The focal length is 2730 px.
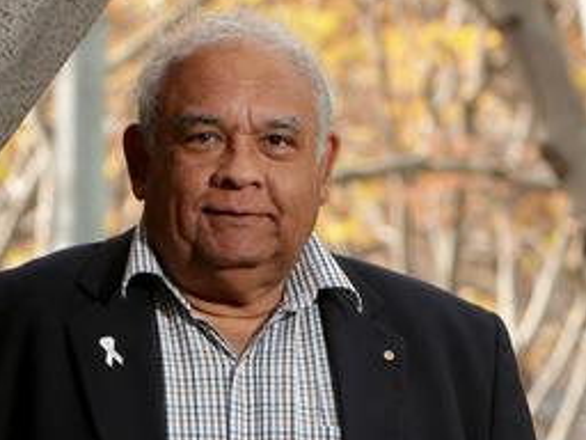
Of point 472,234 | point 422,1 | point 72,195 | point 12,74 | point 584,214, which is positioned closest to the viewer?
point 12,74

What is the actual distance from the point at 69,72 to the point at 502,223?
7877 millimetres

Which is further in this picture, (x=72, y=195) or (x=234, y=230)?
(x=72, y=195)

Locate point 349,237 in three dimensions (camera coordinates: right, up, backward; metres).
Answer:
(0.38, -0.12, -18.54)

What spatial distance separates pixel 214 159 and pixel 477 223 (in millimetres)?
18316

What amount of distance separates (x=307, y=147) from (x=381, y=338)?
265 millimetres

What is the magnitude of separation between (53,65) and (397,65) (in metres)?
14.1

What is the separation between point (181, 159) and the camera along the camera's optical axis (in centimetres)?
333

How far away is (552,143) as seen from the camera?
784 cm

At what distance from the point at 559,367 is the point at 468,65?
1868 millimetres

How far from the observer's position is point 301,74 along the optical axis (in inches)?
133

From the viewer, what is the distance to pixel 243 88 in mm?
3345

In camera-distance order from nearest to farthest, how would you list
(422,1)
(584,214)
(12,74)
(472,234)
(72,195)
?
(12,74) → (584,214) → (72,195) → (422,1) → (472,234)

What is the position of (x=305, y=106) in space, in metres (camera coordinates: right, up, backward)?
(0.02, 0.14, -3.37)

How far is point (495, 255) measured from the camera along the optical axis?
71.4 feet

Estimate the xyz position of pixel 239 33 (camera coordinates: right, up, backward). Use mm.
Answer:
(-66, 229, -3368)

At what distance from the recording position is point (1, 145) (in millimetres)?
3128

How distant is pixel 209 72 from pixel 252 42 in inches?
2.6

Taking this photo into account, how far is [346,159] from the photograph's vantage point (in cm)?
1951

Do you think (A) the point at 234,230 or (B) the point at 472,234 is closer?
(A) the point at 234,230

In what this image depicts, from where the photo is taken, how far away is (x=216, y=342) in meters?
3.36

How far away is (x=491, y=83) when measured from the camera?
55.2 feet

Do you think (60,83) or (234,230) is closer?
(234,230)
